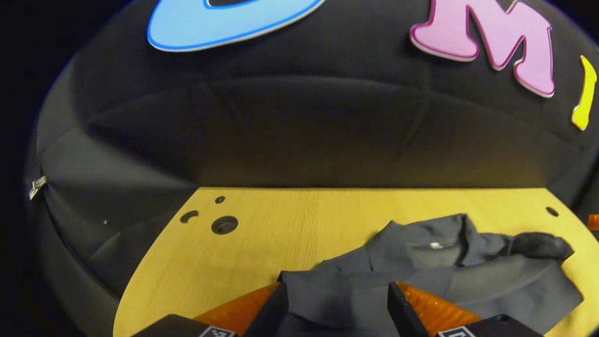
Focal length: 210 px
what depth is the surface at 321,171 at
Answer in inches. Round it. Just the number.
16
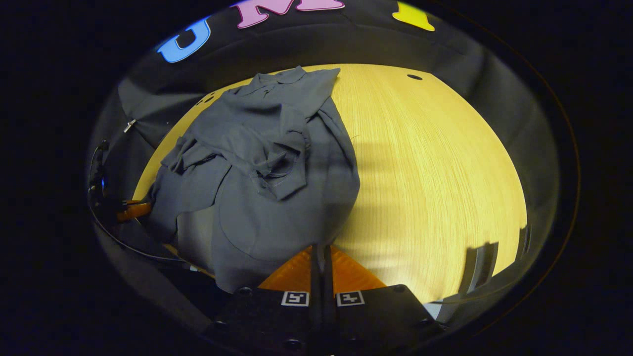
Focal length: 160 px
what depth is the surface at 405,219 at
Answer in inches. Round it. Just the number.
6
